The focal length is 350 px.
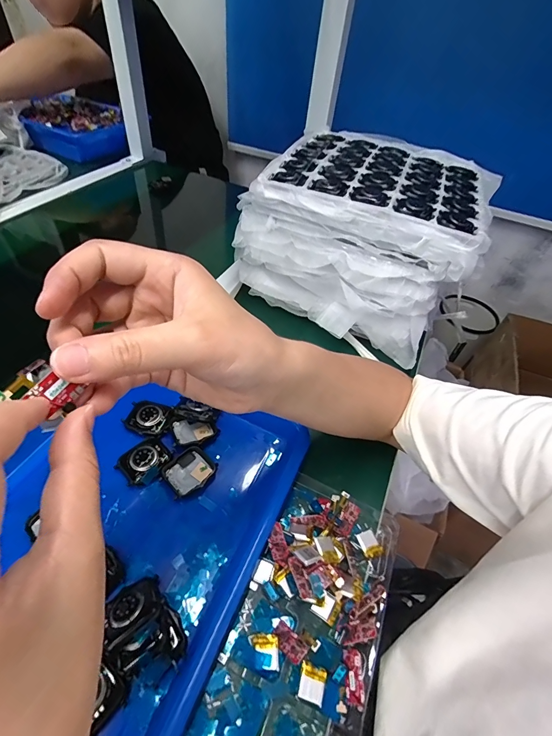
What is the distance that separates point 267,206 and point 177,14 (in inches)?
41.21

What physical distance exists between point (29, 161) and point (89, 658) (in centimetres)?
97.5

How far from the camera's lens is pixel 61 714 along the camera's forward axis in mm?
99

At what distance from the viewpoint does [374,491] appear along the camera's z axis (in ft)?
1.151

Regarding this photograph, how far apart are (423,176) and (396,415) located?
1.167ft

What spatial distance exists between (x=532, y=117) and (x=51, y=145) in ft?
3.076

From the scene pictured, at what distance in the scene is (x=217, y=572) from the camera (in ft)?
0.929

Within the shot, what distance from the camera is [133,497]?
310 mm

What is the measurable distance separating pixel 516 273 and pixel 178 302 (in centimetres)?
123.0

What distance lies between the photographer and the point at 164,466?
0.325 m

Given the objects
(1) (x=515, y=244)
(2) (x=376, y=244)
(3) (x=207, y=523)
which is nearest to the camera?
(3) (x=207, y=523)

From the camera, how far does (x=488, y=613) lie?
0.762 ft

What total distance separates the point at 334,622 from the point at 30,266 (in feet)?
7.744

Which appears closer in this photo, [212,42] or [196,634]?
[196,634]

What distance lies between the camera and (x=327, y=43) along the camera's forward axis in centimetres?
56.4

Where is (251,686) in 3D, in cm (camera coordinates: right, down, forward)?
(-1.8, 22.8, 25.1)

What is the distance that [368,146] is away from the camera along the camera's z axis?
1.777 feet

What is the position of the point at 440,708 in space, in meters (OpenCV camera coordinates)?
(0.112, 0.232, 0.239)

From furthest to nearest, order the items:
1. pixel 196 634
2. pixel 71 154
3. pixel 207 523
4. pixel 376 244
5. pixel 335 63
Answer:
pixel 71 154 → pixel 335 63 → pixel 376 244 → pixel 207 523 → pixel 196 634

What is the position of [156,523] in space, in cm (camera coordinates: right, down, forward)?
(-10.3, 13.3, 30.0)

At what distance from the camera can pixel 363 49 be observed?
2.227 feet

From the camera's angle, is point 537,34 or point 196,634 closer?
point 196,634
